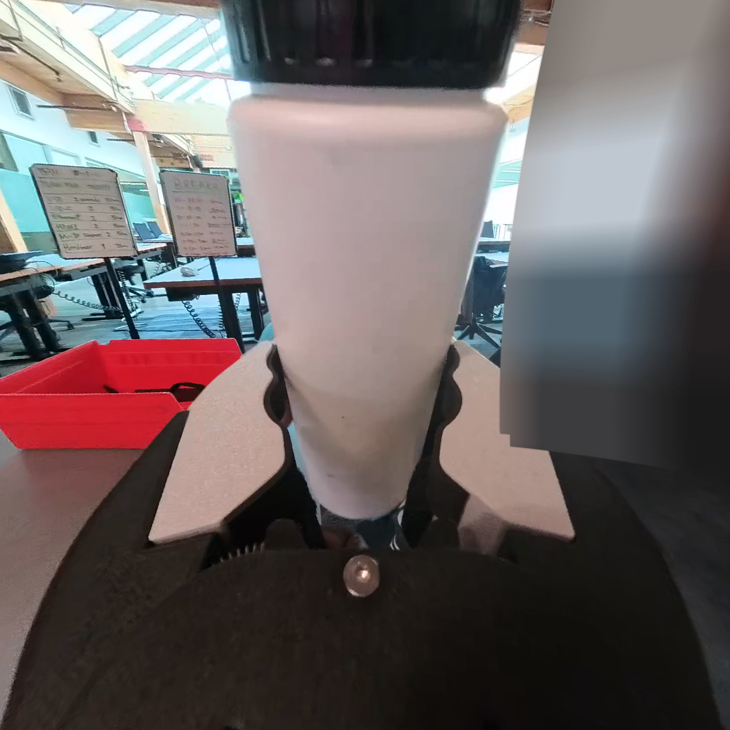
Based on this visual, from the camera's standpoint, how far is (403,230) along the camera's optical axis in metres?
0.071

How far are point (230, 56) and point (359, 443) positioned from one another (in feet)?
0.373

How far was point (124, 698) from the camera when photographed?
0.125 feet

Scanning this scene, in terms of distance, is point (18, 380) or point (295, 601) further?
point (18, 380)

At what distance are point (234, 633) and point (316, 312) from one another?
69mm

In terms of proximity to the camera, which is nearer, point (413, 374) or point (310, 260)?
point (310, 260)

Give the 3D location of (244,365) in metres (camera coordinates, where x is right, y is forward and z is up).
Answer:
(-0.042, 0.108, 0.000)

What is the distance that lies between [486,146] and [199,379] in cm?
66.3

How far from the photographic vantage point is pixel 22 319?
2.438 m

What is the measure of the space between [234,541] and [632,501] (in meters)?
0.242

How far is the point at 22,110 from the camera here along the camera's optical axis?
466.6cm

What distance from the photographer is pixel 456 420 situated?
8.5 cm

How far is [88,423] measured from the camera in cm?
42.7

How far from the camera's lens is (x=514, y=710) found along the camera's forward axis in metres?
0.037

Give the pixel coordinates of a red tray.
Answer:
[94,391]

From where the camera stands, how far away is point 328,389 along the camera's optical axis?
0.106 metres

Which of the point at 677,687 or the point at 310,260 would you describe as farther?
the point at 310,260

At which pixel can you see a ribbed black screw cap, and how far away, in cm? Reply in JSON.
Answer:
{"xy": [371, 39], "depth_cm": 5.4}

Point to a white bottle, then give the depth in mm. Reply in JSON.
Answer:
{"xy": [367, 284], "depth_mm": 79}

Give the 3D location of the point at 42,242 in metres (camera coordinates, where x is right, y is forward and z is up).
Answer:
(-4.806, 4.558, 1.825)
